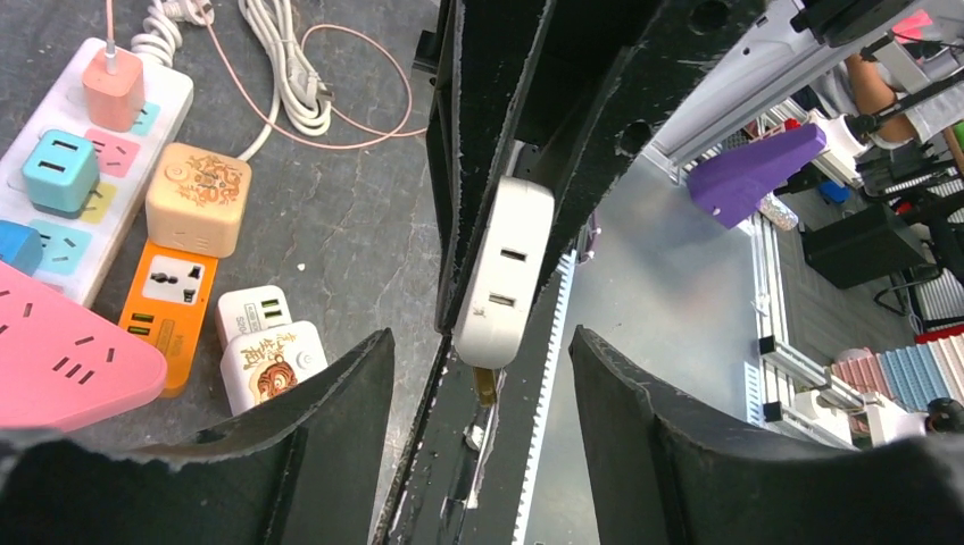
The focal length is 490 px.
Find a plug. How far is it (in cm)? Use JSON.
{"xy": [61, 173], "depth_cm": 30.8}
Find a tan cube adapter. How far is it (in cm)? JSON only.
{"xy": [199, 190], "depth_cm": 33.3}
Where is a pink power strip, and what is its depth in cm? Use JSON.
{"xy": [85, 371], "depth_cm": 24.4}
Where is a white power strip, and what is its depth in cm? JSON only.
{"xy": [82, 241], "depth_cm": 33.8}
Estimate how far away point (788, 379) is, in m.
0.800
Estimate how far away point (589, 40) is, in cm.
13.4
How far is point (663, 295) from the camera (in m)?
0.711
